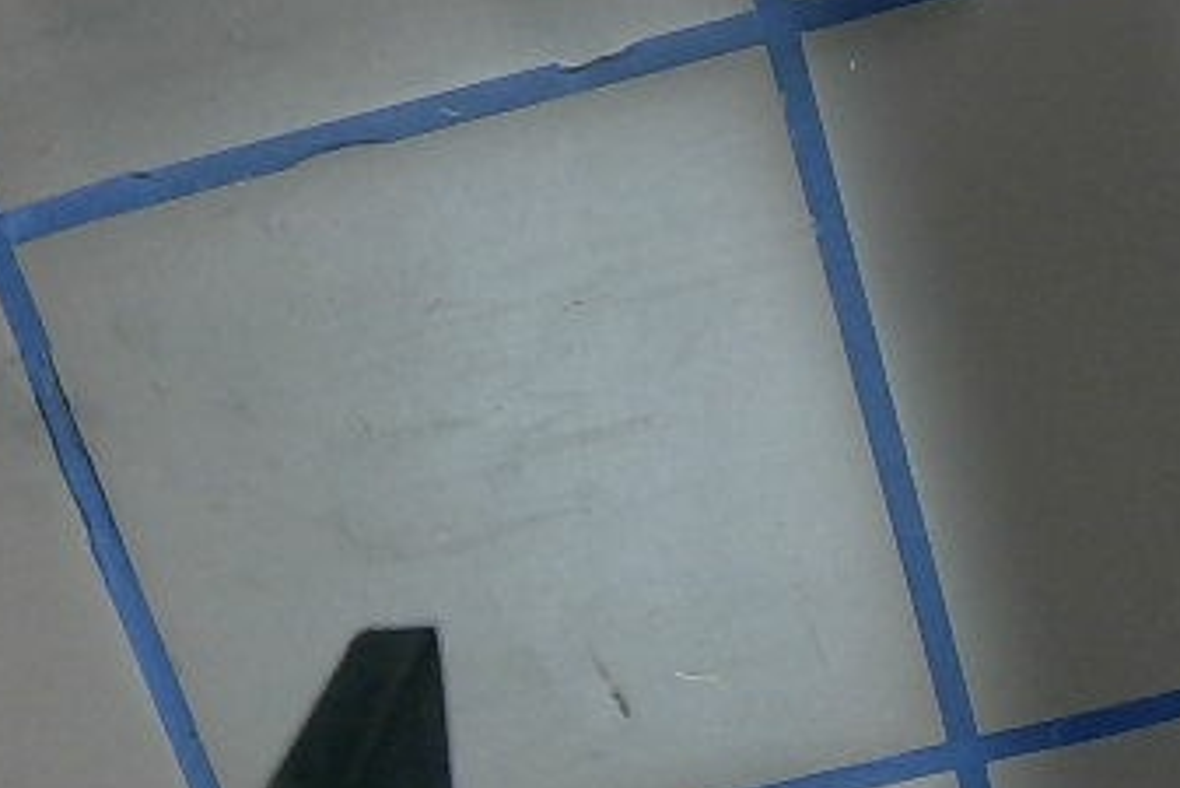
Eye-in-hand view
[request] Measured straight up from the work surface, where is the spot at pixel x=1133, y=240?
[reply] About 0.0cm.
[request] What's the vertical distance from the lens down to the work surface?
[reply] About 46.8cm.
